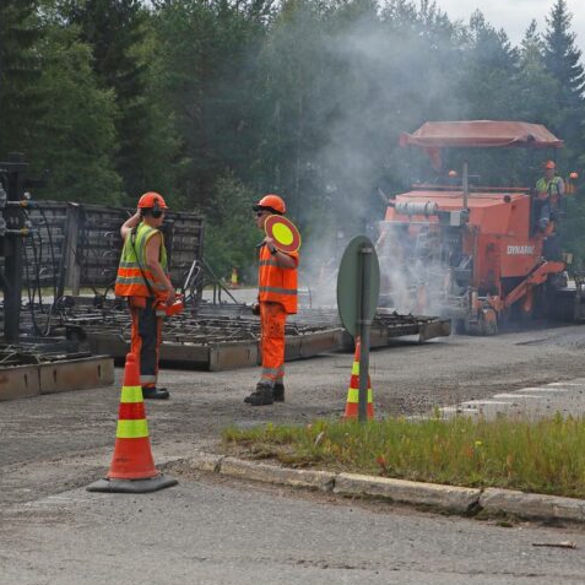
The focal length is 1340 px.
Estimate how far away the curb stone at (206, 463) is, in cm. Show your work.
Edges: (188, 460), (220, 464)
Actual size ≈ 21.1 cm
Apparent size = √((220 − 188)² + (464 − 460)²) = 32 px
Depth = focal length × actual size / apparent size = 1340 × 21.1 / 32 = 883.6 cm
